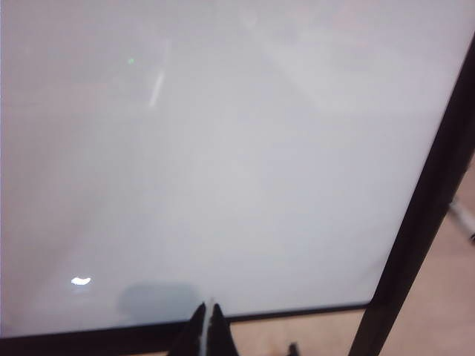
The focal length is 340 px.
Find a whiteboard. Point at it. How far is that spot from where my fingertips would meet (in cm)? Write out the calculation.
Where the fingertips would meet: pixel (210, 308), depth ≈ 9.6 cm
Whiteboard: pixel (222, 147), depth ≈ 29.9 cm
Forward = object depth − fingertip depth = 29.9 − 9.6 = 20.3 cm
Right of the fingertips ≈ -0.8 cm
Down from the fingertips ≈ -6.3 cm
Distance = √(forward² + right² + down²) = √(20.3² + (-0.8)² + (-6.3)²) = 21.3 cm
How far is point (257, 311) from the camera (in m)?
0.435
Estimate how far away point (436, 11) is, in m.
0.260
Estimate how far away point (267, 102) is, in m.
0.282
